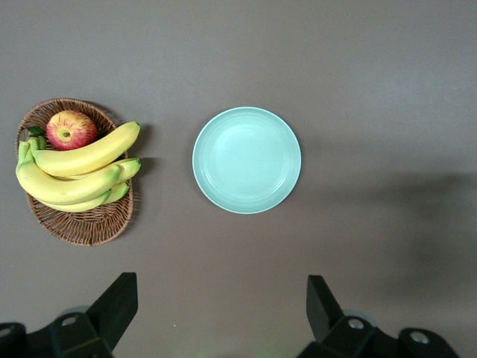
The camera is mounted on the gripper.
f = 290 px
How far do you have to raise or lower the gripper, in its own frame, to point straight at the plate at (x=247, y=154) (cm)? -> 8.0 cm up.
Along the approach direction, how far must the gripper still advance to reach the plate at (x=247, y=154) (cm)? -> 39.4 cm.
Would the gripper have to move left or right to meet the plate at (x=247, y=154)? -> Right.
